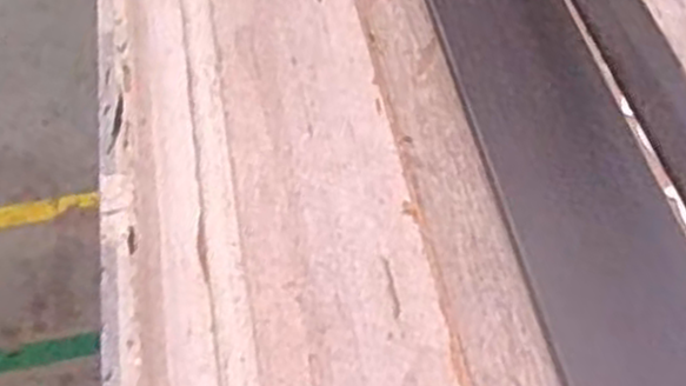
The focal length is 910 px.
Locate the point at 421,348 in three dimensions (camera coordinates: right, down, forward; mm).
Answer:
(63, 122, 731)

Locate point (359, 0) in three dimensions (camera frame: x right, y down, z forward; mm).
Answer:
(18, -212, 993)

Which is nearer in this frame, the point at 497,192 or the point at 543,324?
the point at 543,324

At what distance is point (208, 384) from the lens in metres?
0.73

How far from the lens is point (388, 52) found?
946 millimetres

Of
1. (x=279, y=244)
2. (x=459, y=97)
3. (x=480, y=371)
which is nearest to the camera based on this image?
(x=480, y=371)

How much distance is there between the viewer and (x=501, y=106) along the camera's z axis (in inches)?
34.85

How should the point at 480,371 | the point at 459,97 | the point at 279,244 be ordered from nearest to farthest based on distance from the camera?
the point at 480,371 → the point at 279,244 → the point at 459,97

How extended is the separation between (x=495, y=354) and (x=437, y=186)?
174mm

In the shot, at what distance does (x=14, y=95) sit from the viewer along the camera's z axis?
2001 millimetres

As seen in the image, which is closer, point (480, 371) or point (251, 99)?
point (480, 371)

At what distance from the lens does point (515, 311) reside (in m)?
0.76

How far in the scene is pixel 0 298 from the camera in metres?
1.66

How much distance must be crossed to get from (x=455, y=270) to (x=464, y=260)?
13 millimetres

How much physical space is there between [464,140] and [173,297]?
306 millimetres

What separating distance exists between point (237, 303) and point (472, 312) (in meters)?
0.19

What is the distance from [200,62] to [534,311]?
42.7 centimetres

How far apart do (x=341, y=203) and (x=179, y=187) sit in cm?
15.2

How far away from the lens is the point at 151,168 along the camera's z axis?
86.4 centimetres

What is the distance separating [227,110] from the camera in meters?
0.91

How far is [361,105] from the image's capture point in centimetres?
89.8

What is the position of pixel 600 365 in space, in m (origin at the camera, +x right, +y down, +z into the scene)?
(0.201, 0.133, 0.714)

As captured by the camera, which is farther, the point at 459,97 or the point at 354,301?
the point at 459,97
